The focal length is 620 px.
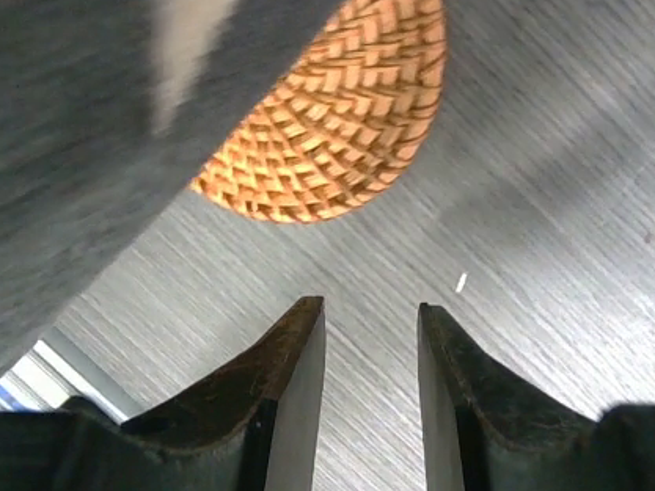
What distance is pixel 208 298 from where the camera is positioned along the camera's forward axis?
22.8cm

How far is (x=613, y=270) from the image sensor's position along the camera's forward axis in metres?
0.152

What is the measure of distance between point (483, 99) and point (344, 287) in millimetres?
76

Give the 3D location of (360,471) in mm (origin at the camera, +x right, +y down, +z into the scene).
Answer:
(13, 87, 238)

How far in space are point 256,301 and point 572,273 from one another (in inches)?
4.22

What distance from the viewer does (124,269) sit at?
0.241 meters

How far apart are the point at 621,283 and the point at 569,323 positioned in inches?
0.76

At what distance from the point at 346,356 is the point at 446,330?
0.096 meters

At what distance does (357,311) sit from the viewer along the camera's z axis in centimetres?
19.8

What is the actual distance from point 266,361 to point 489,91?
0.280 feet

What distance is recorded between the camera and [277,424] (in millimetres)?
78

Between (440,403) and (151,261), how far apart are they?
0.531 ft

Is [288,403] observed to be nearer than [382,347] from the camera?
Yes

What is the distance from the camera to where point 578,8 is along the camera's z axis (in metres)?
0.127

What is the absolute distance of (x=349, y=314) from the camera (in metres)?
0.200

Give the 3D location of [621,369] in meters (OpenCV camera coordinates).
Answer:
(0.081, 0.034, 0.164)

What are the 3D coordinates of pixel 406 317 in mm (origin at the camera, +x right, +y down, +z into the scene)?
(24, 22, 190)

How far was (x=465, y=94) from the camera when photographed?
14.8 cm

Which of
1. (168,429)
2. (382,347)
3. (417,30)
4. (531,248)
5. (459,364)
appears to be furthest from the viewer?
(382,347)

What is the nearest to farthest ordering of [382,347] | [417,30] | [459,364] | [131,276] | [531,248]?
[459,364]
[417,30]
[531,248]
[382,347]
[131,276]

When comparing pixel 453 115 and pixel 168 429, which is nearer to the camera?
pixel 168 429

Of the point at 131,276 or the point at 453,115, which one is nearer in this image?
the point at 453,115

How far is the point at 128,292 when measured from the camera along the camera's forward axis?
0.248 meters
